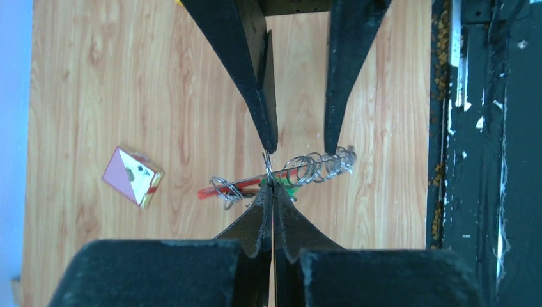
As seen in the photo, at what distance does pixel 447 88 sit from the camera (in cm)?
36.6

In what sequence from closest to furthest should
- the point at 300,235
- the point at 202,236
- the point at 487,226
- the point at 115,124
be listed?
the point at 300,235, the point at 487,226, the point at 202,236, the point at 115,124

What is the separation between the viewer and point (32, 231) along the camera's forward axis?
0.523m

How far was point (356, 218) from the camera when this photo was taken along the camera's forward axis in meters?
0.385

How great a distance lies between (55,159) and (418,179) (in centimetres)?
62.3

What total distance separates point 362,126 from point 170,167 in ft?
1.009

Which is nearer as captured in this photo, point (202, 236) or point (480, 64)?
point (480, 64)

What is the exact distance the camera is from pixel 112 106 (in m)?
0.485

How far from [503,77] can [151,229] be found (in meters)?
0.556

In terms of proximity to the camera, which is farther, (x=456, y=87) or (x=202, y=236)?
(x=202, y=236)

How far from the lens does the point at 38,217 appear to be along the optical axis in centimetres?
52.0

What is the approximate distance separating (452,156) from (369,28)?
33.0 cm

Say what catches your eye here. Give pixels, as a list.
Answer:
- keyring [269, 170]

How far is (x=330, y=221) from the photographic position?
39.4 cm

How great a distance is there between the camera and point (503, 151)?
341mm

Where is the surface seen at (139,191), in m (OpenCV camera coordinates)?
(-0.220, 0.057, 0.444)

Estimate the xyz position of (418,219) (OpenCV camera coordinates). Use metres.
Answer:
(0.191, 0.084, 0.367)

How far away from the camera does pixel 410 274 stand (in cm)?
3.2
